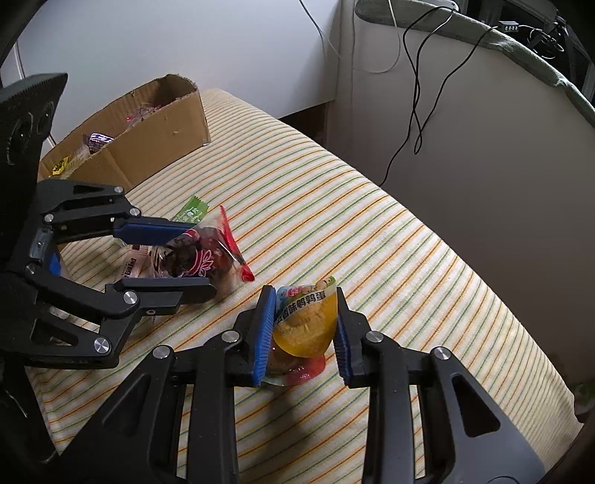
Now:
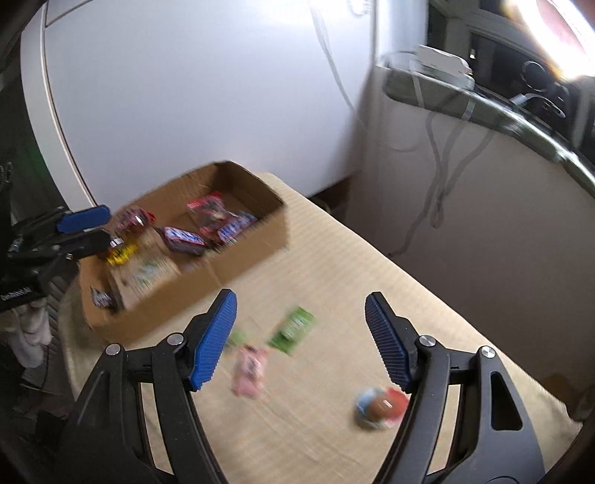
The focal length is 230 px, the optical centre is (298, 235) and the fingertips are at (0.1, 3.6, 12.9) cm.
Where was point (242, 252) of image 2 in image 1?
[145, 141]
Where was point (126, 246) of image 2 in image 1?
[61, 160]
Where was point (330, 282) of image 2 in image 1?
[245, 171]
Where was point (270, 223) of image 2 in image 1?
[173, 104]
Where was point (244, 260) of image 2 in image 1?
[154, 157]
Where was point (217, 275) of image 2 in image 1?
[123, 171]
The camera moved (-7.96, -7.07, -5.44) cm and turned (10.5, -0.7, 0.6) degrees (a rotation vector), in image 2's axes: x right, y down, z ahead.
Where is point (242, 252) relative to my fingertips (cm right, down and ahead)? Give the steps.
Match in image 1: (145, 141)
Lens distortion: too large to triangulate
Estimated depth ~ 23.0 cm
Right of the camera ~ -5.8 cm
Down from the camera ~ 1.8 cm
Offset = (right, down, depth) - fingertips = (-5.8, 1.8, 23.0) - (0.1, 3.6, 12.9) = (-5.9, -1.8, 10.1) cm
Between the fingers? no
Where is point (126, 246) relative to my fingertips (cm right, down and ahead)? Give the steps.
Match in image 1: (61, 160)
Lens distortion: too large to triangulate
Estimated depth ~ 22.0 cm
Right of the camera ~ -20.9 cm
Down from the camera ~ 1.3 cm
Offset = (right, down, depth) - fingertips = (-20.9, 1.3, 22.0) - (0.1, 3.6, 12.9) = (-21.0, -2.3, 9.1) cm
Between the fingers? no
